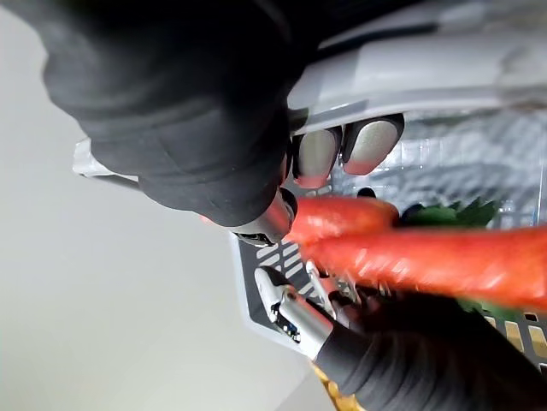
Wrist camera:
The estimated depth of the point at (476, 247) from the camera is 13.2 cm.
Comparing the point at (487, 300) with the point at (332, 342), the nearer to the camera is the point at (487, 300).
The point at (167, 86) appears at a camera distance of 4.8 cm.
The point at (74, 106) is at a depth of 5.0 cm.
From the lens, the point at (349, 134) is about 9.2 cm away.
